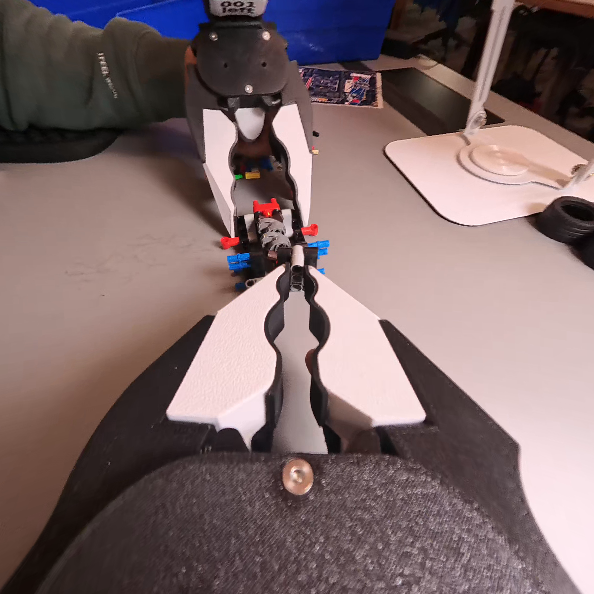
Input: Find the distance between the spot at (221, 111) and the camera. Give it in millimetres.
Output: 212 millimetres
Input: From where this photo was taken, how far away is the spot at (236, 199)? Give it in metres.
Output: 0.278 metres
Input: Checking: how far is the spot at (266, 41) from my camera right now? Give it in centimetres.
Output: 20.3 centimetres
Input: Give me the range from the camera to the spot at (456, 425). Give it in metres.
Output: 0.062 metres
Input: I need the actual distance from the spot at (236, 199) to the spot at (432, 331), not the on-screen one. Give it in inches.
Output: 8.8 inches
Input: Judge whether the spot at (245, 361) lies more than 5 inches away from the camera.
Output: nope
